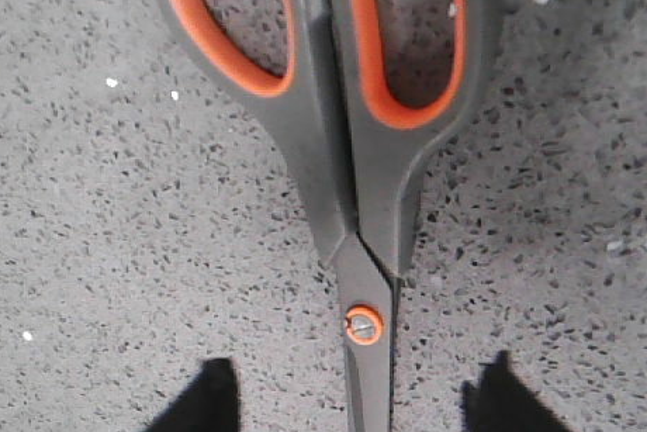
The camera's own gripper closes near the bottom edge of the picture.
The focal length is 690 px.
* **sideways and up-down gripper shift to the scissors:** 0 centimeters to the right, 3 centimeters up
